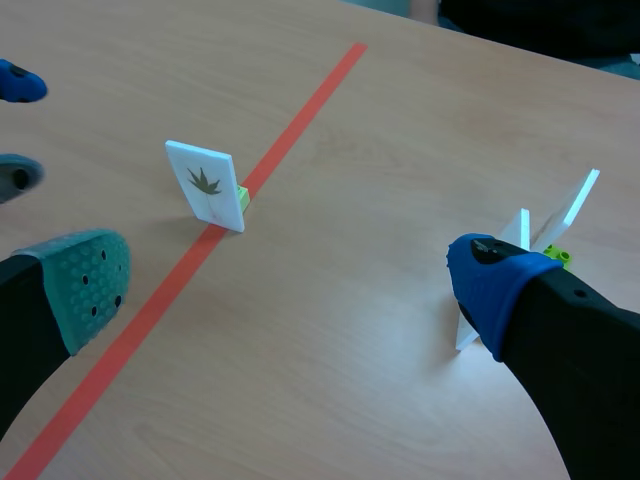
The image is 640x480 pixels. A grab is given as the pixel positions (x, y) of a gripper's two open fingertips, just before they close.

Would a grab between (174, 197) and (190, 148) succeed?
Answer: Yes

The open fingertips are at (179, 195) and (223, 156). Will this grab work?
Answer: Yes

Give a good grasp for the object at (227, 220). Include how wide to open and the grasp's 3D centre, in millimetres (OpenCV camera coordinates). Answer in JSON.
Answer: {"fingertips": [[154, 168], [258, 184]], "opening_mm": 90, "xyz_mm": [-99, -51, 322]}

